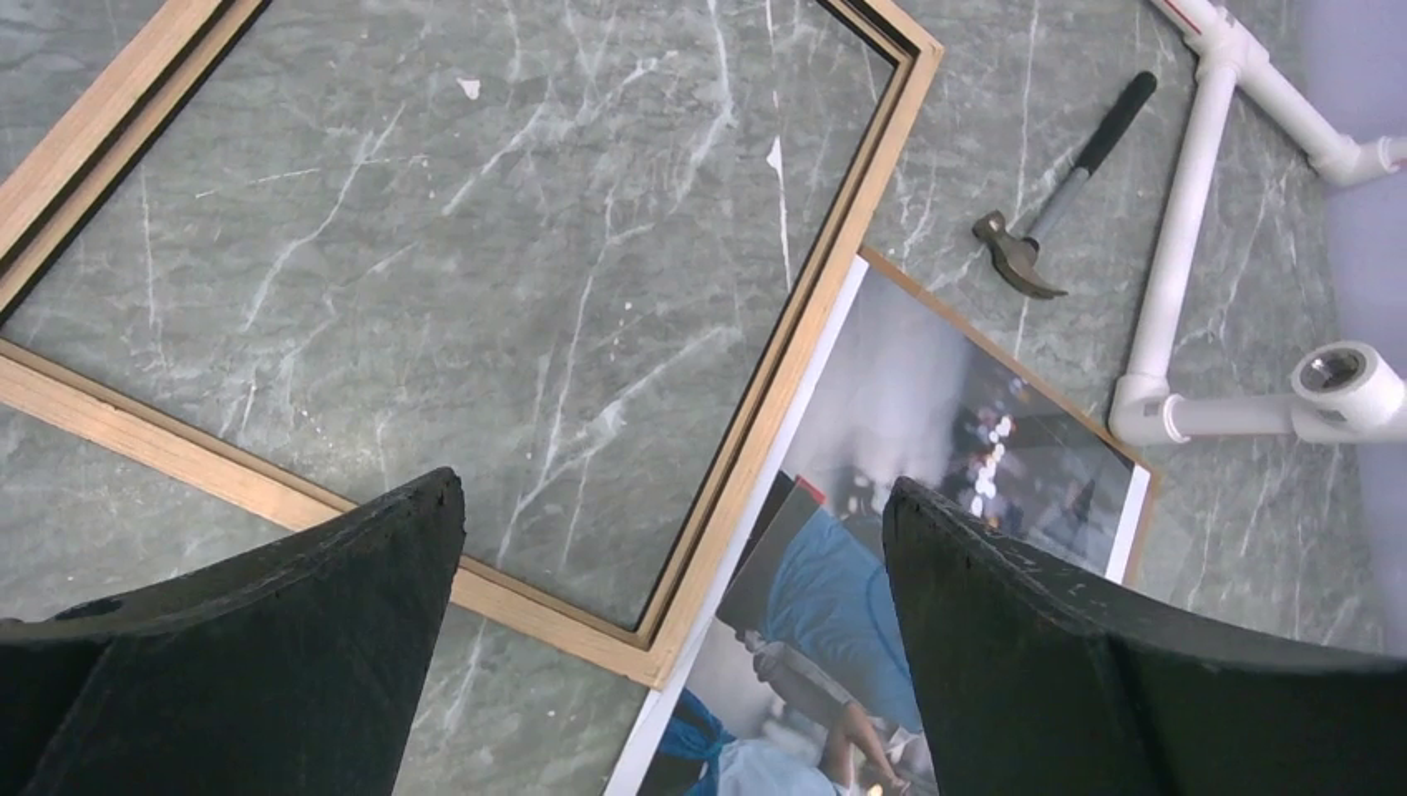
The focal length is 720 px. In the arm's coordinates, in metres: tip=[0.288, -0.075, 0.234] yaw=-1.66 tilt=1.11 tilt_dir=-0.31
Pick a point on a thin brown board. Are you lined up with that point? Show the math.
Thin brown board: at (45, 390)
Where the gripper would land if lowered straight down: (505, 509)
Gap right in the picture ≈ -0.176 m
Gap up in the picture ≈ 0.040 m
Picture right, in the arm's axes = (cos(yaw), sin(yaw)) = (cos(-1.66), sin(-1.66)) = (-0.089, -0.996)
Picture up, in the arm's axes = (-sin(yaw), cos(yaw)) = (0.996, -0.089)
Move = gap right × picture right + gap up × picture up = -0.176 × (-0.089, -0.996) + 0.040 × (0.996, -0.089) = (0.056, 0.172) m
New position = tip + move = (0.288, -0.075) + (0.056, 0.172) = (0.344, 0.097) m
Length of the move = √(0.056² + 0.172²) = 0.181 m
Lined up (within 0.02 m)? 0.181 ≥ 0.02, so no
